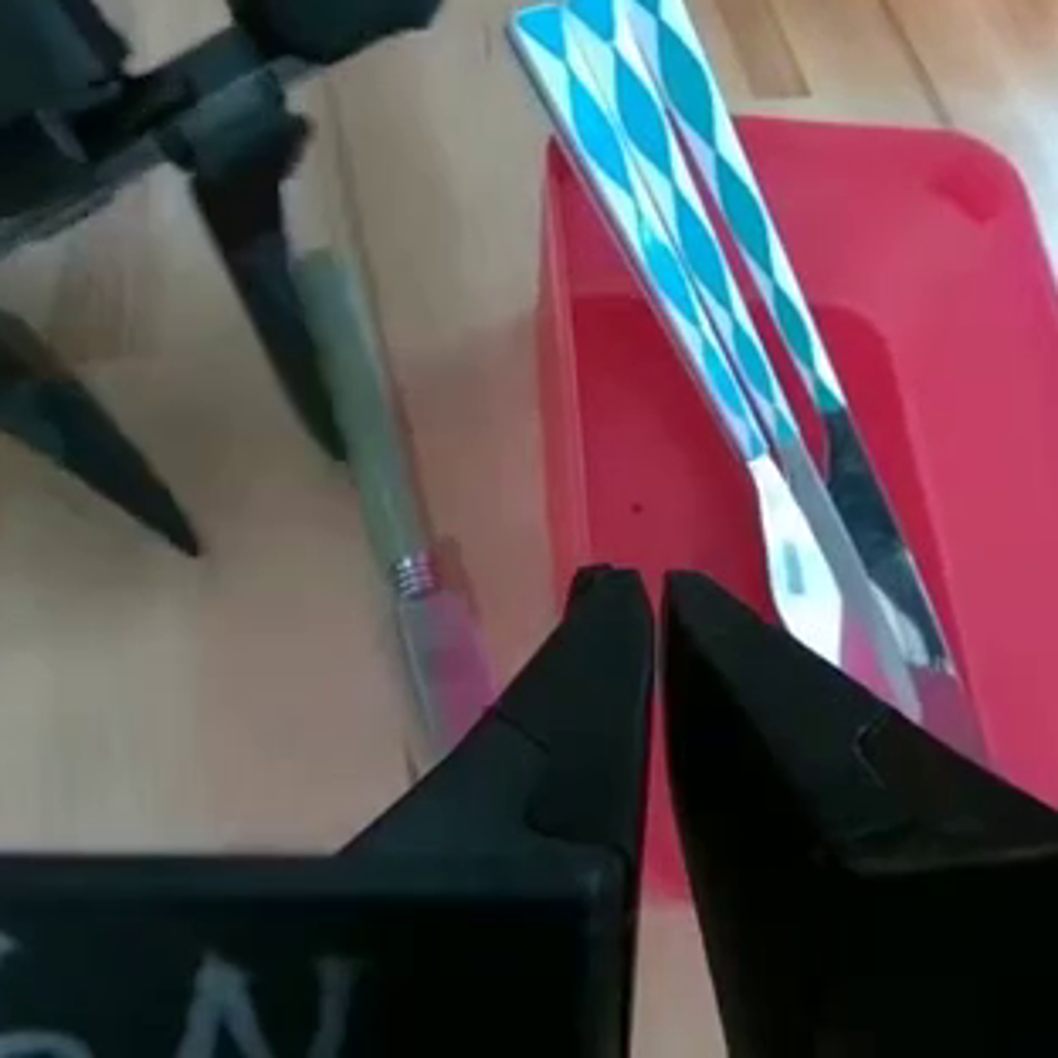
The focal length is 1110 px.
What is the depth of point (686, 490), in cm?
29.9
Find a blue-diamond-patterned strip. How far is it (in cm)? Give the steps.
Pixel: (588, 130)
Endpoints: (529, 7), (744, 460)
Span in pixels = √((744 − 529)² + (460 − 7)²) = 501 px
Real span ≈ 11.8 cm
Depth = focal length × real span / span in pixels = 1110 × 11.8 / 501 = 26.1 cm
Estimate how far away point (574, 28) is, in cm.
26.1
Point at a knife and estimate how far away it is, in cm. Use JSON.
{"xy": [805, 595], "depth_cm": 26.1}
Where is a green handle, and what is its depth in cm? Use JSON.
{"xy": [340, 310], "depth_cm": 31.0}
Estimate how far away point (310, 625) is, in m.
0.266
